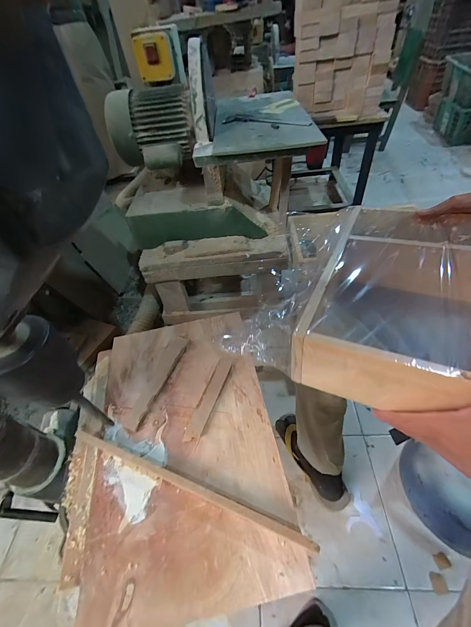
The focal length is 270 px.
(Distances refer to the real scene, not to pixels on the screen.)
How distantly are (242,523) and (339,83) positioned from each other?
1.29 m

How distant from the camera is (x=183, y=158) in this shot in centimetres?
75.6

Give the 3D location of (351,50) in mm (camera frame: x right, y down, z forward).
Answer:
(373, -845, 871)

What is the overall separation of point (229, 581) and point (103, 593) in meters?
0.13

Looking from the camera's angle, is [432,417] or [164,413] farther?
[164,413]

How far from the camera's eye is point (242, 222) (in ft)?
2.60

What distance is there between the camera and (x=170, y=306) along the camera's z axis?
97.8 centimetres

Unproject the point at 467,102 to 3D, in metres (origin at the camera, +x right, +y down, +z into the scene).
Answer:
(1.400, -1.273, 1.633)

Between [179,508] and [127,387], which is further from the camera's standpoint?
[127,387]

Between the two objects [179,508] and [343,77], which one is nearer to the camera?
[179,508]

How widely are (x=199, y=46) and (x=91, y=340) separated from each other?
902 mm

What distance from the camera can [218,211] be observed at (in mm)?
768

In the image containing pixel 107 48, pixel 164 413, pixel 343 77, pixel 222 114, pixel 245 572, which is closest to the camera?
pixel 245 572

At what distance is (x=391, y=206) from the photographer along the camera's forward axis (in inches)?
62.09

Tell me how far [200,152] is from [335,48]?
698 millimetres

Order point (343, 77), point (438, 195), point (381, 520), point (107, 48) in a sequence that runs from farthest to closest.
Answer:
point (107, 48)
point (438, 195)
point (343, 77)
point (381, 520)

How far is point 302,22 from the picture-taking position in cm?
81.6

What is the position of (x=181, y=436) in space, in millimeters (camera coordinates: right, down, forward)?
(-77, 175, 385)

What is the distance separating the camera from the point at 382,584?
21.99 inches

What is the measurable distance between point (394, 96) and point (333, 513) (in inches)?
86.59

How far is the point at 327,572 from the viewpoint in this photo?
22.64 inches

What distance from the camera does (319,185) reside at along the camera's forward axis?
5.500 ft

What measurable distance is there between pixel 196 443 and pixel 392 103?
2174 mm
